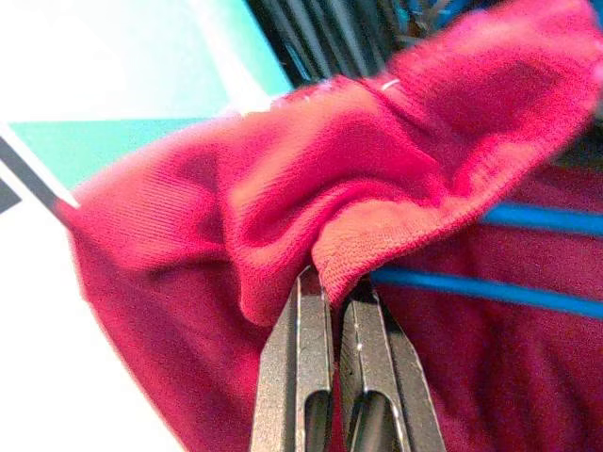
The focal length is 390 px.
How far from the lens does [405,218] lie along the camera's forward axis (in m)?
0.09

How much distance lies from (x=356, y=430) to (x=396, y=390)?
10 millimetres

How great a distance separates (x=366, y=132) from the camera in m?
0.09

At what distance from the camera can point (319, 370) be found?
6.8 centimetres

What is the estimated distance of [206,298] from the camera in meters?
0.12

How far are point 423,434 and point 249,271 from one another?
0.177ft

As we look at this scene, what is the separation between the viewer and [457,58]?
0.08 m

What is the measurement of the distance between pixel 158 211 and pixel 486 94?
0.291 ft

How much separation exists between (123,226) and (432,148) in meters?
0.09

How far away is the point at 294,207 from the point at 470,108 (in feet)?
0.16

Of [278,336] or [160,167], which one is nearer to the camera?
[278,336]

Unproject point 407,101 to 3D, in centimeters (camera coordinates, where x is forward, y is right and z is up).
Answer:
(9.3, 2.5, 3.0)

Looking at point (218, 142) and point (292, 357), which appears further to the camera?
point (218, 142)

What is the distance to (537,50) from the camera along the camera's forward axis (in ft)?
0.24

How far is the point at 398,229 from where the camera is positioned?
0.270ft

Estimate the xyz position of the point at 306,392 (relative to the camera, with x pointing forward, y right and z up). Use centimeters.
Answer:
(6.5, 0.0, -2.8)

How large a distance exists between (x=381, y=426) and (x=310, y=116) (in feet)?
0.23

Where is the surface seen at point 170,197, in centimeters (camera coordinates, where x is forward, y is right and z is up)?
(11.0, -3.8, 0.8)

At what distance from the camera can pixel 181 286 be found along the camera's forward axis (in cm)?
11.7

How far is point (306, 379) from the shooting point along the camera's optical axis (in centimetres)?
6.7
